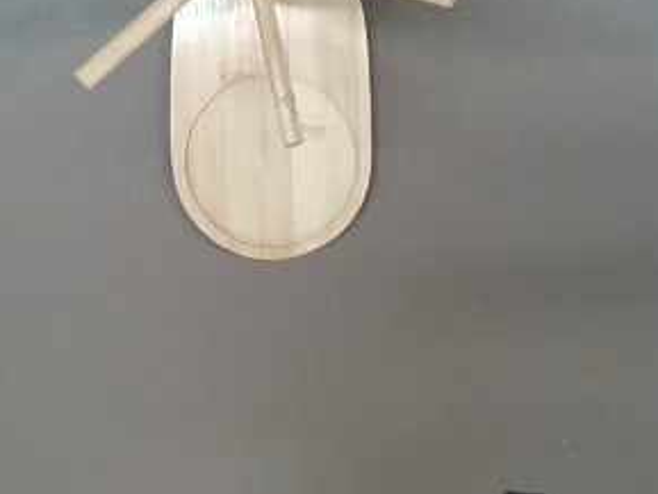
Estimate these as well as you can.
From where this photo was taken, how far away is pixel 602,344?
It's roughly 0.652 metres from the lens.
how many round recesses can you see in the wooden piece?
There is one round recess visible.
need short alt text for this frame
Light wooden base with a rounded end and wooden rods above it, on a plain grey surface.
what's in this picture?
A pale wooden piece with a rounded end and a circular outline sits at the top of a mostly empty grey surface, with light wooden rods sticking out over and beside it and a small dark bit at the bottom right edge.
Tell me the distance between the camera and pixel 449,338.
The depth is 0.648 metres.
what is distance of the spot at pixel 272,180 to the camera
0.610 metres or so.
